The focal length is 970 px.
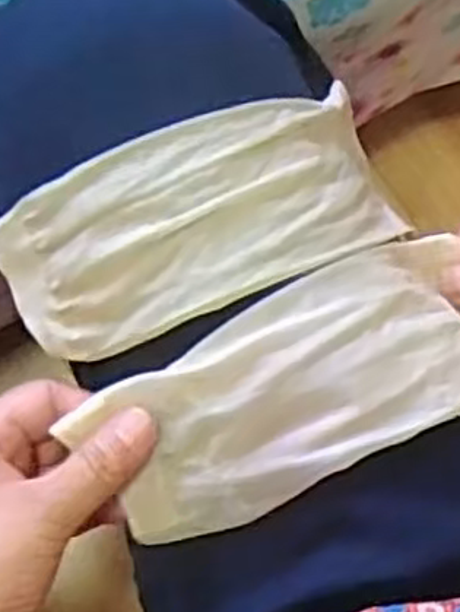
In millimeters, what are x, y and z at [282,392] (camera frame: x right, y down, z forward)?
(19, 32, 352)

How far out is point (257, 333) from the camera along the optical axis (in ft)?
1.158

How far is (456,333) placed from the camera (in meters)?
0.382

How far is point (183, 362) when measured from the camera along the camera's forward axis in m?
0.358

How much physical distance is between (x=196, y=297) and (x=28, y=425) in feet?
0.267

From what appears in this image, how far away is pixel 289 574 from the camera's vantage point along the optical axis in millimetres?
359

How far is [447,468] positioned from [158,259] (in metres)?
0.133

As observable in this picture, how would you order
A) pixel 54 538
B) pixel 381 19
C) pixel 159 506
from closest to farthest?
1. pixel 54 538
2. pixel 159 506
3. pixel 381 19

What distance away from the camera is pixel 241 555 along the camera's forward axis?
37.0 cm

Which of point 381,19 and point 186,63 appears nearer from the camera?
point 186,63

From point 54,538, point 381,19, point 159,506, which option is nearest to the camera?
point 54,538

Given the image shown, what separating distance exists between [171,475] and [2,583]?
7.5 cm

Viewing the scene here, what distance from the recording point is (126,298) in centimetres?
36.4

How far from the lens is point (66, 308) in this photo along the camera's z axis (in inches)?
14.93

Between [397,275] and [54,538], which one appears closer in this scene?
[54,538]

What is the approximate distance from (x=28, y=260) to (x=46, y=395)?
0.171 ft

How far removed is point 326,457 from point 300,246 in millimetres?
79

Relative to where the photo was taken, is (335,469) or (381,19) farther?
(381,19)

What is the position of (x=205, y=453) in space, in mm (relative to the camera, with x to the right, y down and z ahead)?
(-9, 55, 363)

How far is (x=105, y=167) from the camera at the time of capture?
0.363 metres

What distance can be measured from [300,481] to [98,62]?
0.599 ft

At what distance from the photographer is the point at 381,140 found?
34.56 inches

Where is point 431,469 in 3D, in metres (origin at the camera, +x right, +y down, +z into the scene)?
(0.076, 0.062, 0.358)
